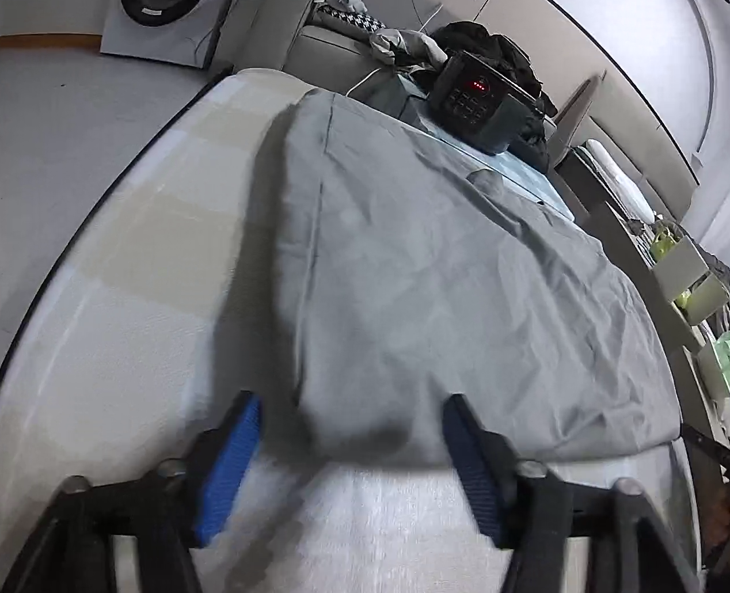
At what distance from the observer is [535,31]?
176.5cm

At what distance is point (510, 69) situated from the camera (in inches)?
46.78

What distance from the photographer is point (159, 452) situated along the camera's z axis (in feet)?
0.37

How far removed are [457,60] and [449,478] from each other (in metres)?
1.09

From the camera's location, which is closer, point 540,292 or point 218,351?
point 218,351

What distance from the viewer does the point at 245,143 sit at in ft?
0.87

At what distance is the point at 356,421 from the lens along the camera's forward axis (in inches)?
5.35

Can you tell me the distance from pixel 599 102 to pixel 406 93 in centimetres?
213.1

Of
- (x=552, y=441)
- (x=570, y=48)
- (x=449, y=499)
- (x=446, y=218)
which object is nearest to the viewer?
(x=449, y=499)

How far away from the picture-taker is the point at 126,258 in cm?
15.4

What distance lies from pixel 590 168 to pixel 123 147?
284.7 centimetres

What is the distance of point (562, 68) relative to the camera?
1954mm

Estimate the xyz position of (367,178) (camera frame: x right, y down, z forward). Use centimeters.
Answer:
(0.2, -9.0, 25.8)

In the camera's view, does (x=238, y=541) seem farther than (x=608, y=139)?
No

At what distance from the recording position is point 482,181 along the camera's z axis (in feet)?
1.32

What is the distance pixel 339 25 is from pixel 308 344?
1731mm

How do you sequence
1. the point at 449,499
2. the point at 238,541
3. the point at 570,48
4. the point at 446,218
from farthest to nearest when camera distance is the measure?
the point at 570,48 → the point at 446,218 → the point at 449,499 → the point at 238,541

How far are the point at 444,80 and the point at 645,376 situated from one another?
3.119ft

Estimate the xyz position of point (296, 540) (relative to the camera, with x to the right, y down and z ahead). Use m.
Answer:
(-0.026, 0.095, 0.112)

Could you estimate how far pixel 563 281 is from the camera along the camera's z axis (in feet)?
1.20

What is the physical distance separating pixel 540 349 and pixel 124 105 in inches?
61.27

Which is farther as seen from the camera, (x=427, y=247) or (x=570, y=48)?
(x=570, y=48)

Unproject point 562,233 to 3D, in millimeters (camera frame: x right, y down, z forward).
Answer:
(289, -94, 453)
